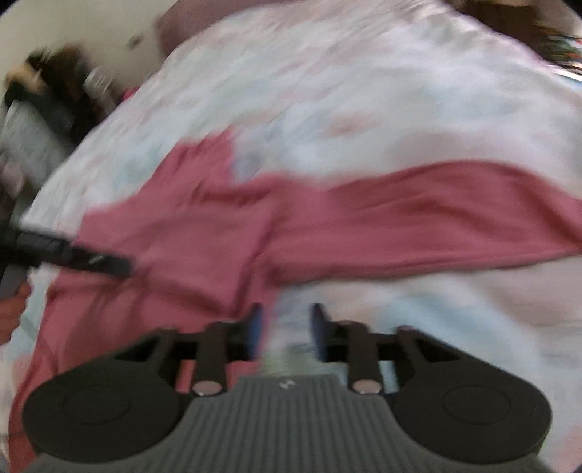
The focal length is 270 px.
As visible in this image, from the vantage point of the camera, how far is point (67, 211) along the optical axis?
1.577 ft

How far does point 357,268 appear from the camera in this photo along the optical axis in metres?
0.194

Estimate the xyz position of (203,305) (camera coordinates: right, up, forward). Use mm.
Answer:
(-64, -45, 194)

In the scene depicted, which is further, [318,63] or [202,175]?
[318,63]

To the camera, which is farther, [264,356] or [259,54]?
[259,54]

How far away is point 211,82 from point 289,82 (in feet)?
1.128

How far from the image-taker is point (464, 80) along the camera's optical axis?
1.025 ft

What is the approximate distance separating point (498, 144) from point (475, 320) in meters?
0.205

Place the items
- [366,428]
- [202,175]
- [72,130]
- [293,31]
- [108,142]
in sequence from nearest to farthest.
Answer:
[366,428] → [202,175] → [108,142] → [293,31] → [72,130]

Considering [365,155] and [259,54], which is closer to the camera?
[365,155]

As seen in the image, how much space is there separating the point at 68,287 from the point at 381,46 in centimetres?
78.6

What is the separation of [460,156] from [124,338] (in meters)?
0.362

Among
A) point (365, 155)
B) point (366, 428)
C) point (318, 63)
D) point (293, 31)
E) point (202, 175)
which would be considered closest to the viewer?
point (366, 428)

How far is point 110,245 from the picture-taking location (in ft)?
0.993

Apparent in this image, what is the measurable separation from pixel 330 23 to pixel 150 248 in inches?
46.63

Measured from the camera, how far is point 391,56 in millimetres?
435

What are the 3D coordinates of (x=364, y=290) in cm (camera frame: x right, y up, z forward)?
(5.6, -3.2, 18.8)

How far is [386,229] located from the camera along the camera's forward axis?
8.41 inches

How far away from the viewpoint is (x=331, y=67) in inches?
18.74

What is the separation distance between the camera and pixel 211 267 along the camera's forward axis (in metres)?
0.220

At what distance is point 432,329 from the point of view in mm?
154

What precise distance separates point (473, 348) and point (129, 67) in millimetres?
2834

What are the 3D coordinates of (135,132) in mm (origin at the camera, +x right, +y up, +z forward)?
(-441, 329, 644)
